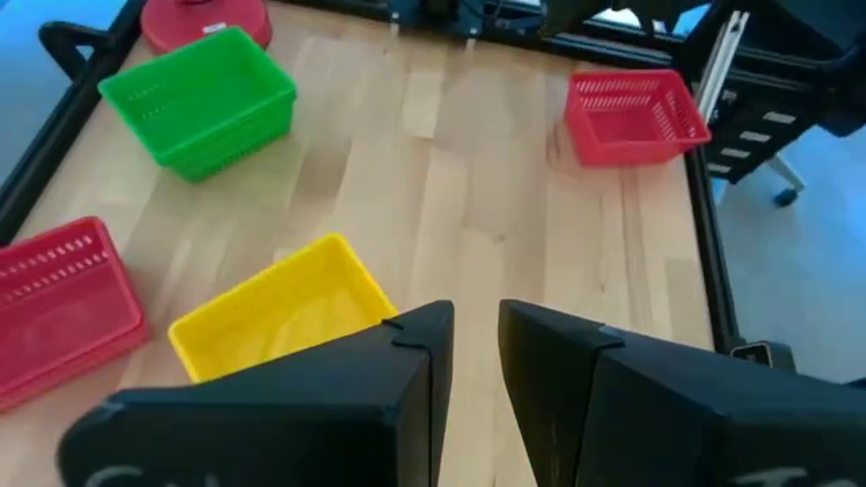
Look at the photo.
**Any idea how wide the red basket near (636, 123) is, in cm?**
roughly 16.1 cm

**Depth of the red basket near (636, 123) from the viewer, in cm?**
roughly 59.8 cm

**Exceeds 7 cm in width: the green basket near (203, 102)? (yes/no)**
yes

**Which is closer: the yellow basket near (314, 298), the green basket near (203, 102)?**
the yellow basket

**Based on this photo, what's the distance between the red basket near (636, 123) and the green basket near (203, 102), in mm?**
roughly 553 mm

